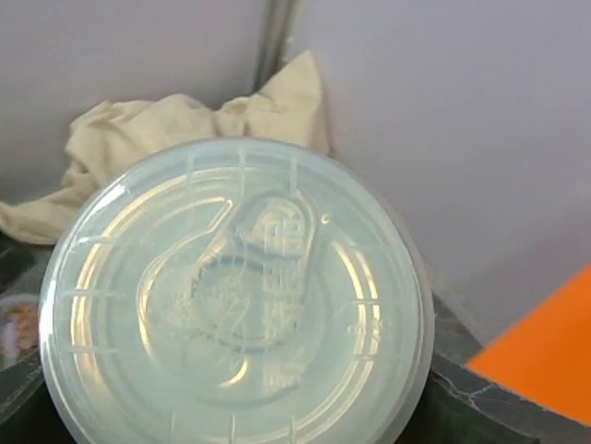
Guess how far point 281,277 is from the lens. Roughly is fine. 10 cm
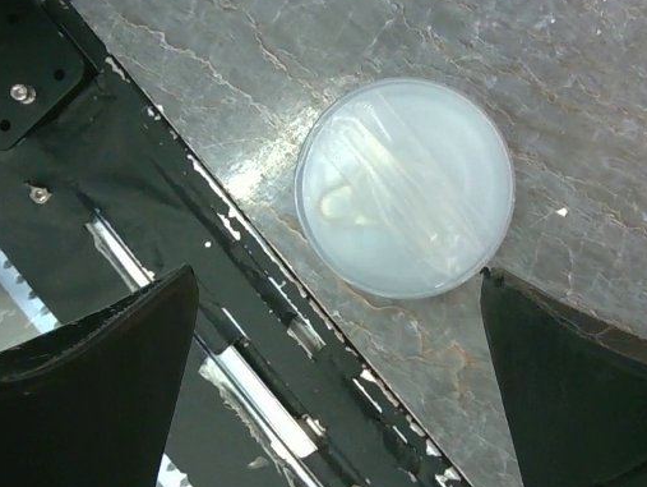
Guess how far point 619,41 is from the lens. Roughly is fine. 23 cm
